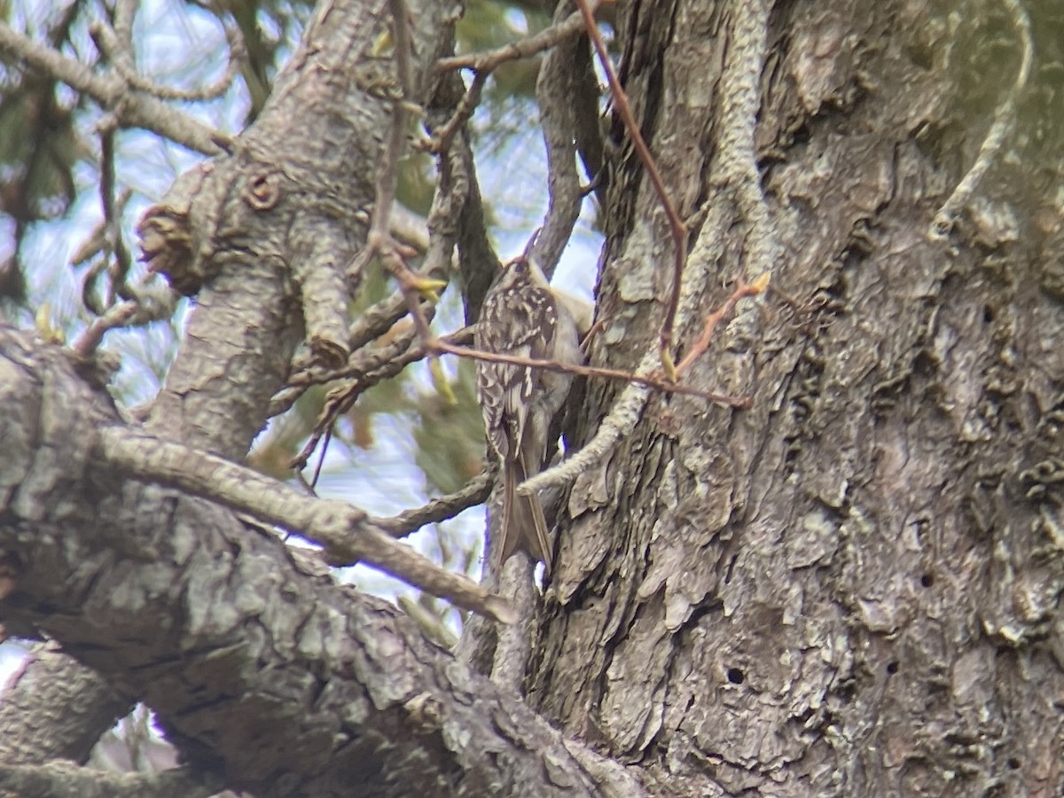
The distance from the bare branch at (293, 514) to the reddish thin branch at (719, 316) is 26.1 centimetres.
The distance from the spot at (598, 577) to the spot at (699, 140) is 25.3 centimetres.
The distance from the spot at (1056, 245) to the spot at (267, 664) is 45.9 centimetres.
